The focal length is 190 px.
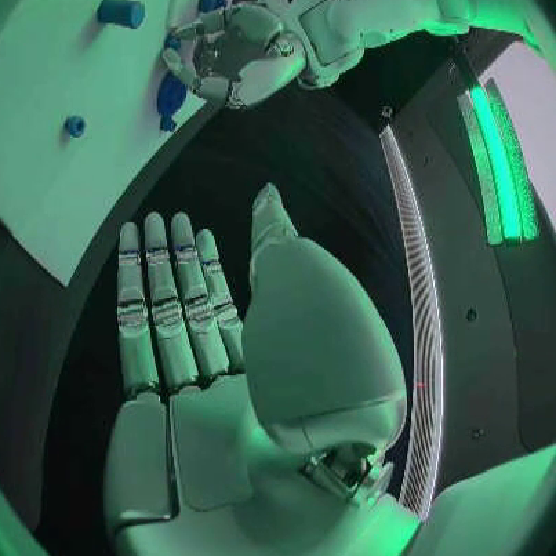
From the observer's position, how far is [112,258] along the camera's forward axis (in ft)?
0.755

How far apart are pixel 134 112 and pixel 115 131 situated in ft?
0.110

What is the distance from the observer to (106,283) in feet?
0.723

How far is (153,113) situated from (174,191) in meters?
0.169

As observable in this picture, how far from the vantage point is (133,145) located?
169 millimetres

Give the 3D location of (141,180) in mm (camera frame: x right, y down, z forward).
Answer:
(-239, -136, 251)

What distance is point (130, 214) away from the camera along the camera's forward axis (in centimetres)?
25.5

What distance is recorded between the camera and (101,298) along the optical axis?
0.212m

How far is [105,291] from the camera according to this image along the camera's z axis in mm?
218

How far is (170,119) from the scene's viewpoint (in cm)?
20.5

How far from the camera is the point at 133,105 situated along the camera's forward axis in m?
0.131

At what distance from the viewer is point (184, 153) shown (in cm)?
36.3

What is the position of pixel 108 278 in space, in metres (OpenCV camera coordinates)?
(-0.274, 0.005, 0.222)

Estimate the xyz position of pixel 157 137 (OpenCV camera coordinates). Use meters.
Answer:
(-0.187, -0.176, 0.218)
